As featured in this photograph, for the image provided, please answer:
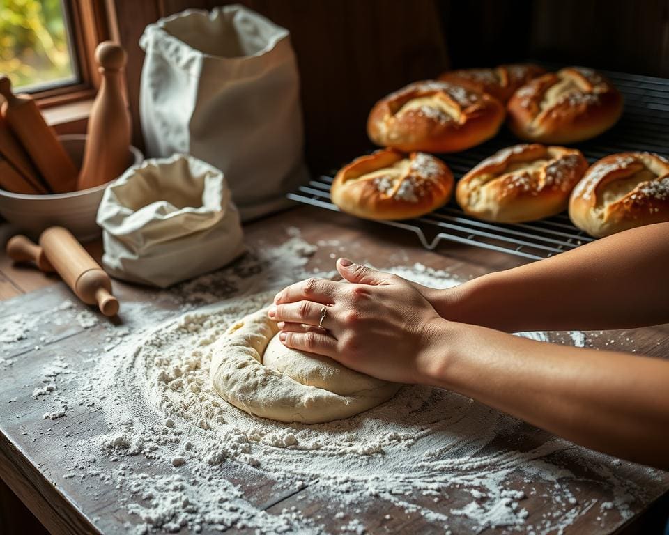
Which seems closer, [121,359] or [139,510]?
[139,510]

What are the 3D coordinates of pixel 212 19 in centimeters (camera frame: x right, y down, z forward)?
(-26, -52, 154)

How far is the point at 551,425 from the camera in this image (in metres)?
0.78

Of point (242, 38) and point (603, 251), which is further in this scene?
point (242, 38)

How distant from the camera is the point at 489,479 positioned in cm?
81

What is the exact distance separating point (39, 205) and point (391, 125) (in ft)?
2.33

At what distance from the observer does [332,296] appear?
97 centimetres

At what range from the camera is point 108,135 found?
1.39 m

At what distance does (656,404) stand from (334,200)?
82 centimetres

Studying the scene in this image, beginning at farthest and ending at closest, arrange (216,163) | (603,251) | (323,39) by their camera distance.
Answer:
(323,39) > (216,163) > (603,251)

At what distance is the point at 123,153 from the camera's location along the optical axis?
1.43 m

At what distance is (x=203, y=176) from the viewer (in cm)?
137

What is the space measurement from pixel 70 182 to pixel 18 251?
0.57 feet

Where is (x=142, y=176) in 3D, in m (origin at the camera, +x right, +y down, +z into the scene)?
(-0.36, -0.17, 1.36)

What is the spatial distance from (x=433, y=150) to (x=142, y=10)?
26.8 inches

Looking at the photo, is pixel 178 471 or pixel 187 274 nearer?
pixel 178 471

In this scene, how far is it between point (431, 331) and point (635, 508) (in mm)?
293

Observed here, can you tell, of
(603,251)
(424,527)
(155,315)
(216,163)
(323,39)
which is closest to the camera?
(424,527)

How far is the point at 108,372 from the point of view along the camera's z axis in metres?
1.04

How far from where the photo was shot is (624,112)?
1695 millimetres

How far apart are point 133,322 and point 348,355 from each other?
418 millimetres

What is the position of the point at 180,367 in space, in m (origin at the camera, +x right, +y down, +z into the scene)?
(-0.22, 0.14, 1.03)

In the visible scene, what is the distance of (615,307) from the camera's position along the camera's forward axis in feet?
3.16
